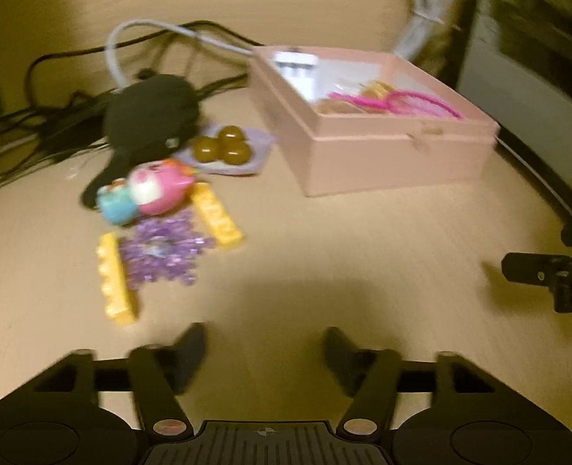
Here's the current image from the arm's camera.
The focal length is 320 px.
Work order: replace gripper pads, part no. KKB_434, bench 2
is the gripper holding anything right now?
no, it's empty
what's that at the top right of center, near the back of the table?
an open pink box
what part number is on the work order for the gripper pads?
KKB_434
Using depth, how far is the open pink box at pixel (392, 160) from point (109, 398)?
approx. 9.7 in
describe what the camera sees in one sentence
A light tabletop with an open pink box, a cluster of small colorful items and some cables at the left, and black gripper fingers along the bottom edge.
